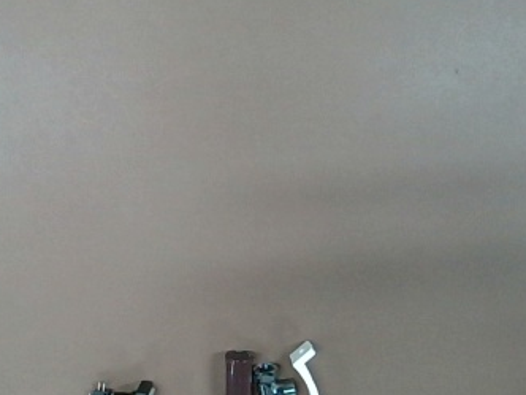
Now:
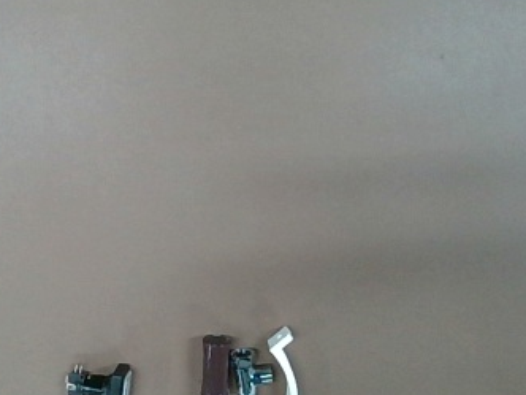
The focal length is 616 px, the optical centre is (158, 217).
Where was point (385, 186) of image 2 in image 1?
[404, 199]
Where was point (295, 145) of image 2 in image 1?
[314, 160]
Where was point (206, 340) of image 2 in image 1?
[229, 355]
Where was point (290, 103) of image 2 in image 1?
[308, 120]
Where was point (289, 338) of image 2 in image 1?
[311, 353]
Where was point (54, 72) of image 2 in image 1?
[75, 92]
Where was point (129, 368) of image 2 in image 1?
[152, 385]
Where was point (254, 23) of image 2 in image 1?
[271, 41]
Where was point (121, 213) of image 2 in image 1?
[142, 230]
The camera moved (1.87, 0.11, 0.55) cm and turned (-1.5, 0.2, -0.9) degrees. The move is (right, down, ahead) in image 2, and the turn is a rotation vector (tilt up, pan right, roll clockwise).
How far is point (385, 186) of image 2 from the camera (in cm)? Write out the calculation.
Match in image 1: (404, 199)
Lens distortion: small
With the camera's turn undone = (404, 199) rotated by (1.5, -0.2, 0.9) degrees = (402, 187)
Disparity in x = 402 − 385 = 17 px
Pixels from centre = 402 − 158 = 244 px
Depth = (focal length × move right − pixels from centre × move ahead) / disparity = (616 × 1.87 − 244 × 0.55) / 17 = (1151.92 − 134.2) / 17 = 1017.72 / 17 = 59.9 cm
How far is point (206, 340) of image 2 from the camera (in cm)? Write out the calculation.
Match in image 1: (229, 355)
Lens distortion: small
With the camera's turn undone = (229, 355) rotated by (1.5, -0.2, 0.9) degrees = (224, 339)
Disparity in x = 224 − 206 = 18 px
Pixels from centre = 224 − 158 = 66 px
Depth = (focal length × move right − pixels from centre × move ahead) / disparity = (616 × 1.87 − 66 × 0.55) / 18 = (1151.92 − 36.3) / 18 = 1115.62 / 18 = 62.0 cm
